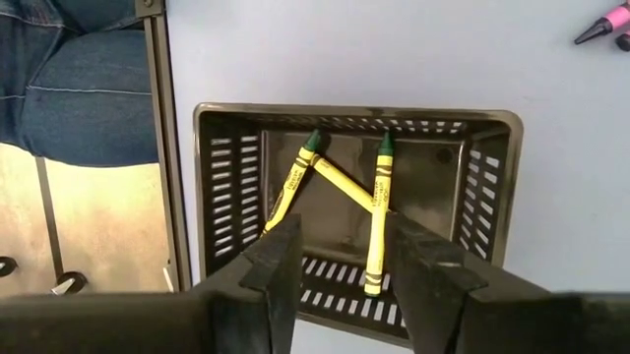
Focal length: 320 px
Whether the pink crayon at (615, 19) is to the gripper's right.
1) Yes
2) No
1
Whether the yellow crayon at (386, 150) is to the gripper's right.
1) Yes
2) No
1
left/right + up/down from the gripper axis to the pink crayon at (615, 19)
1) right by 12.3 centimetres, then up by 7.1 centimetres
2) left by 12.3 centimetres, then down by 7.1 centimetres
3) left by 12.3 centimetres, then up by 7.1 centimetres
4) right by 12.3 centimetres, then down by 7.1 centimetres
1
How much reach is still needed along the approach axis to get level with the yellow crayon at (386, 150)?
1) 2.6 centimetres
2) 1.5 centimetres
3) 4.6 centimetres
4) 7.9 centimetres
4
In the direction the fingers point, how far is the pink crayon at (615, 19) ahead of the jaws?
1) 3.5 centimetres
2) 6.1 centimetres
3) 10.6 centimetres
2
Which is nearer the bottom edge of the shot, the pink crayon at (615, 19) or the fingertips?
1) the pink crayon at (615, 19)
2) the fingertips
2
